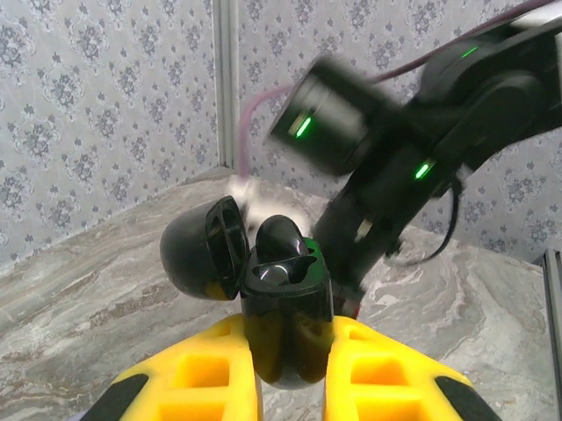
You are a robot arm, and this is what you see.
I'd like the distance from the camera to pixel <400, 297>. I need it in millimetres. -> about 499 millimetres
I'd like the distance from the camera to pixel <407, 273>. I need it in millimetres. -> about 548 millimetres
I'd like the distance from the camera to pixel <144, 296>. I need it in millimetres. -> about 476 millimetres
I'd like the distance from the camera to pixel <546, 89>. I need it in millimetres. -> about 193 millimetres
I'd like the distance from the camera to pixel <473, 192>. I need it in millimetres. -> about 654 millimetres
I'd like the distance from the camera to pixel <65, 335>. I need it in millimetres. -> about 412 millimetres
